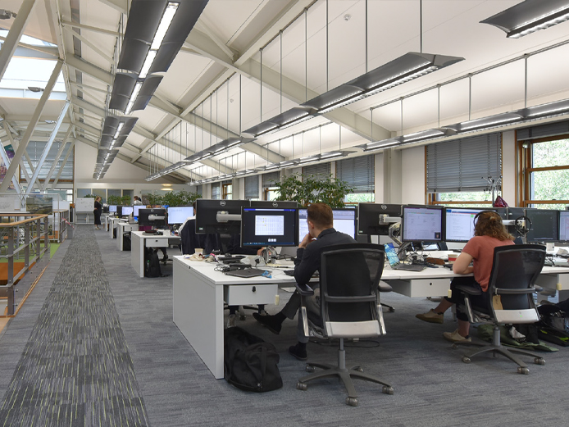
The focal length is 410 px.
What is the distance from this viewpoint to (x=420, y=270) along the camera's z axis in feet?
11.3

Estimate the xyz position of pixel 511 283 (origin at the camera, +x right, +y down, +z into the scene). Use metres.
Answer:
(1.70, 0.52, 3.11)

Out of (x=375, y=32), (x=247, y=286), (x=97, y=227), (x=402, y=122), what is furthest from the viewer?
(x=97, y=227)

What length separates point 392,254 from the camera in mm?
3703

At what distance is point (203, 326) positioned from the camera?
3.19 meters

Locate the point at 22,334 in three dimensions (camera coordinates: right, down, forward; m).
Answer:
(-2.46, 1.14, 3.89)

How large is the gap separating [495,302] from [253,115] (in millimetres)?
9918

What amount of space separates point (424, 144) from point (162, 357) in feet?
29.3

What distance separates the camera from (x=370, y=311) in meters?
2.67

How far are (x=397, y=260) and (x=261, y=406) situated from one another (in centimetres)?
177

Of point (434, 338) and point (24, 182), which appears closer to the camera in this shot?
point (434, 338)

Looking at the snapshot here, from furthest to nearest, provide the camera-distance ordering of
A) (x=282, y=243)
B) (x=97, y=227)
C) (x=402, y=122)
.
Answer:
(x=97, y=227) > (x=402, y=122) > (x=282, y=243)

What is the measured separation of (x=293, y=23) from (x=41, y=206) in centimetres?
854

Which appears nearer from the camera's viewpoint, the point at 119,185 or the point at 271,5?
the point at 271,5

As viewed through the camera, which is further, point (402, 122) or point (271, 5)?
point (402, 122)

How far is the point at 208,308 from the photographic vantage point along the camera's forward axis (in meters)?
3.07

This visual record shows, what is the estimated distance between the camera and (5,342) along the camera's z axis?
3662 mm

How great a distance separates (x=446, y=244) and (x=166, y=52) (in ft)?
13.6

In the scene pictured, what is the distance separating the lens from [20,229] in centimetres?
551

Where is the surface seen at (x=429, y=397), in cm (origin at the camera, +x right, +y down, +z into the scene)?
(93, 119, 266)

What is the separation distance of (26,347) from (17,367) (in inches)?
19.7

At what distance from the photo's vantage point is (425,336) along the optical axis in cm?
402

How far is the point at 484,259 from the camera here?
10.6 feet
